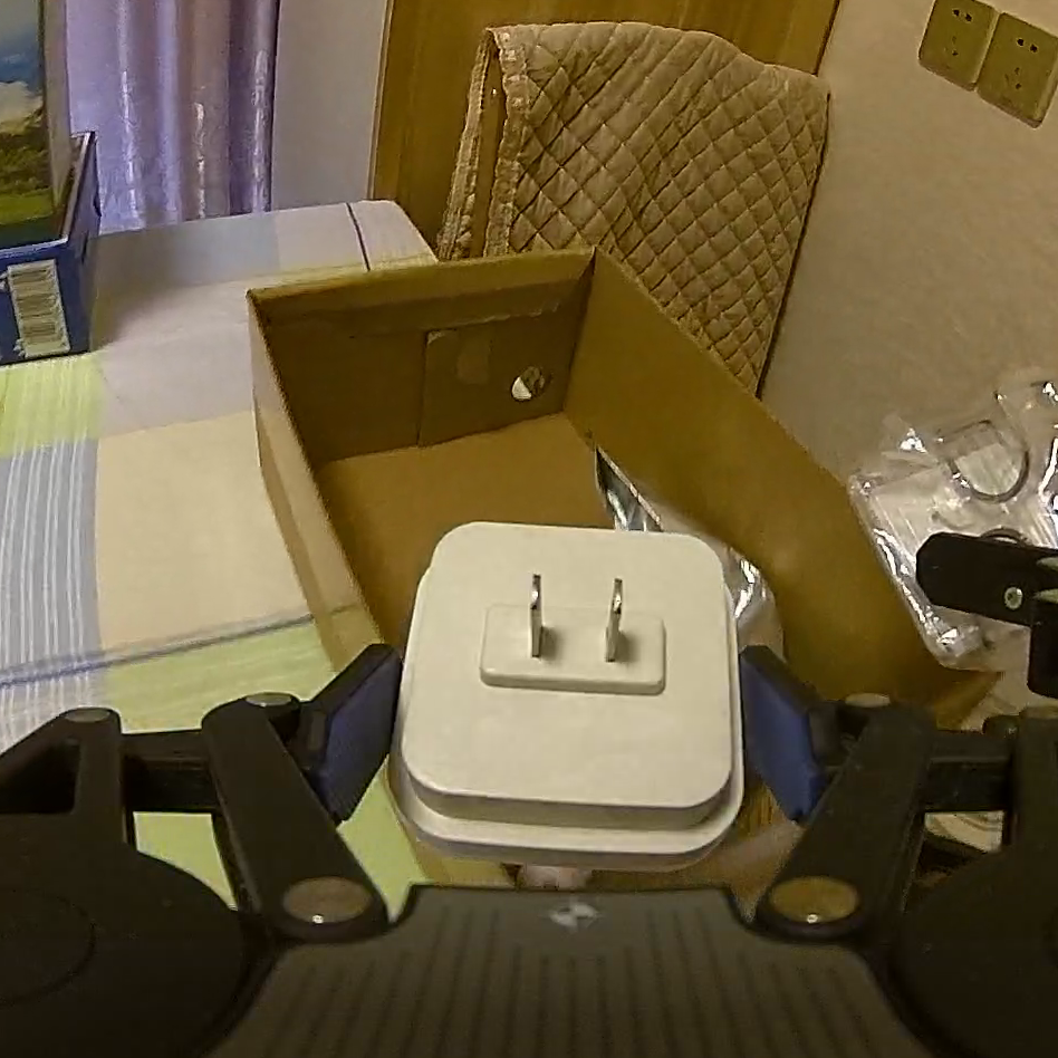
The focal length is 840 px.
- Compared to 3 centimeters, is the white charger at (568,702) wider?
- Yes.
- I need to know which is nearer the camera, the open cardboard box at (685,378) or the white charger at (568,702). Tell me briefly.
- The white charger is closest.
